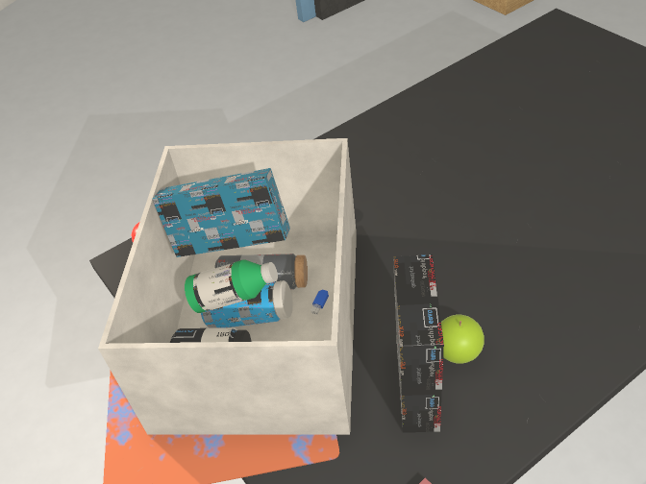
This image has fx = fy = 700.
true distance the bottle near (228, 284) to the jar near (254, 308): 7.5 cm.
the point at (475, 417) distance from lens: 100.4 cm.
range the box near (418, 343) to the plug near (319, 302): 33.6 cm.
the plug near (319, 302) distance from lens: 115.7 cm.
depth of the bottle near (228, 284): 103.8 cm.
the jar near (254, 308) distance to camera: 109.1 cm.
the point at (264, 139) depth value: 282.2 cm.
